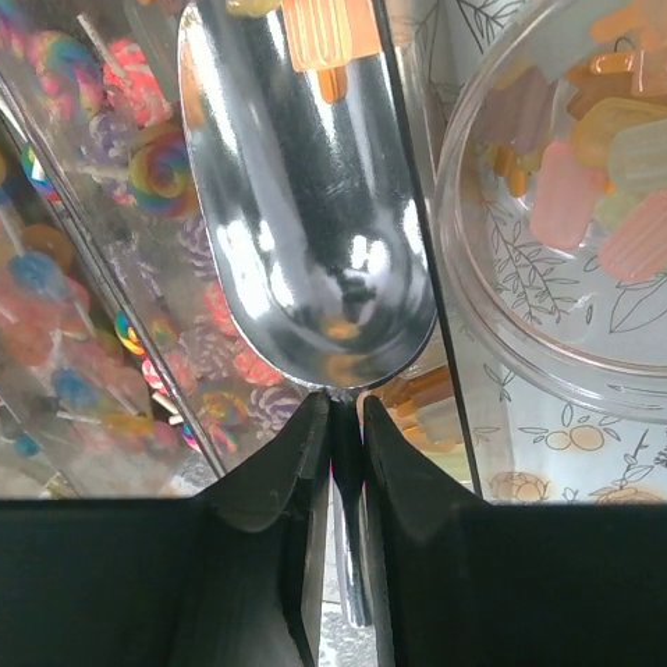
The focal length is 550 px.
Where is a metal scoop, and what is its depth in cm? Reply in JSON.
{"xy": [305, 236], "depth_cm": 14.1}
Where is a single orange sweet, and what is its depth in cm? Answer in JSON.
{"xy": [325, 27], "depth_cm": 12.9}
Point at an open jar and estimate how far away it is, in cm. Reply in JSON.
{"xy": [568, 396], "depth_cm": 18.6}
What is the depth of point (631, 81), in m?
0.12
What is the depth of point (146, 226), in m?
0.20
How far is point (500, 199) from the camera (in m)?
0.15
